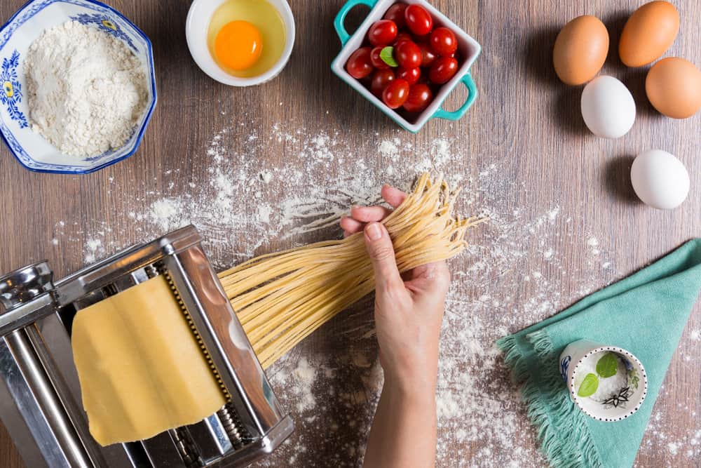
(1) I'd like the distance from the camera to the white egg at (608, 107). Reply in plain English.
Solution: From the viewpoint of this photo, the white egg at (608, 107) is 627mm away.
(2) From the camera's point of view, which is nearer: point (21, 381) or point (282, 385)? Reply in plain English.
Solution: Of the two, point (21, 381) and point (282, 385), the one nearest the camera is point (21, 381).
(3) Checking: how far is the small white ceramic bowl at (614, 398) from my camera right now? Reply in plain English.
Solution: The range from the camera to the small white ceramic bowl at (614, 398) is 605mm.
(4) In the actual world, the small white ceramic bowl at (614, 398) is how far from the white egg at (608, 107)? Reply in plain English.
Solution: A string stretched from the small white ceramic bowl at (614, 398) to the white egg at (608, 107) would measure 251mm.
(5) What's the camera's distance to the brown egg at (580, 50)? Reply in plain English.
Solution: By my estimate, the brown egg at (580, 50) is 622mm from the camera.
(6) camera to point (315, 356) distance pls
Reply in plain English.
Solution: Seen from the camera, point (315, 356) lies at a depth of 657mm.
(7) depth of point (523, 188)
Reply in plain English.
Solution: From the viewpoint of this photo, point (523, 188) is 664mm away.
